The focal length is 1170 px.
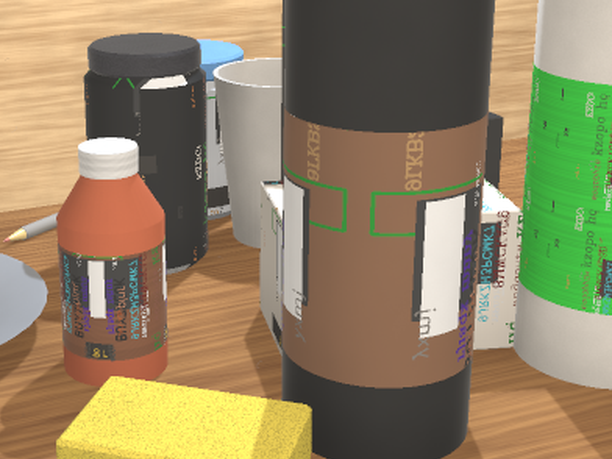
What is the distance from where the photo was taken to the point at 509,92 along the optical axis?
138.6 centimetres

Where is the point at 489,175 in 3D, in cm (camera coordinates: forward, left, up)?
(82.5, -12.5, 3.7)

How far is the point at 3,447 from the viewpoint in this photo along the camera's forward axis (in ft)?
1.762

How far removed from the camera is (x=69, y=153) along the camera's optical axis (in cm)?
115.5

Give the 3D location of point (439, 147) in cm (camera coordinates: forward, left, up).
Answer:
(48.6, -5.4, 3.4)

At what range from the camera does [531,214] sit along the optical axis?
2.010 ft

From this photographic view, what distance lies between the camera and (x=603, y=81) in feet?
1.840

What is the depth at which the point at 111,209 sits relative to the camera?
56.8 centimetres

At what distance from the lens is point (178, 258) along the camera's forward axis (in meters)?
0.729

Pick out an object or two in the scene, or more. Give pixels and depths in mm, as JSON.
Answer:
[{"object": "jar", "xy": [163, 122], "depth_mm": 694}]

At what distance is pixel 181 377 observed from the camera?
1.994 feet
